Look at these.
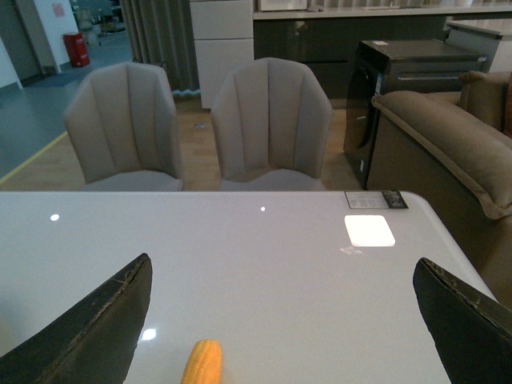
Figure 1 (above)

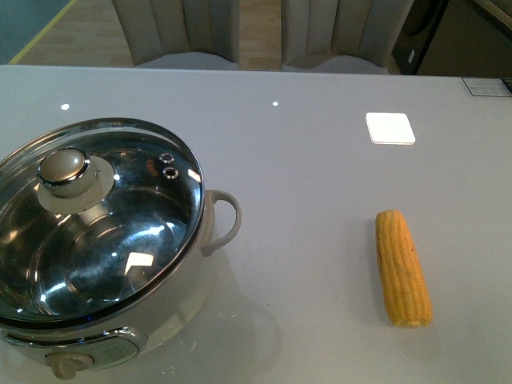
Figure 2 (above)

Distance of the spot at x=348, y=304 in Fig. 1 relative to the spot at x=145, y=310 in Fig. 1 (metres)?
0.477 meters
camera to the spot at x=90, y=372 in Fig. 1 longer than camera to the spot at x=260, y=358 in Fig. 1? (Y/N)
N
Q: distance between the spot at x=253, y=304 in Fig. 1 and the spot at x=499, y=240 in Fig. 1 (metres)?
0.788 meters
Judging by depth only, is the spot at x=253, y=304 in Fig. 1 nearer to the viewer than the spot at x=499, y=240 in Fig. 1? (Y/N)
Y
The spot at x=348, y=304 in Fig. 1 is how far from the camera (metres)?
0.513 meters
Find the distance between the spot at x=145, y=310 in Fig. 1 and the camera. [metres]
0.095 meters
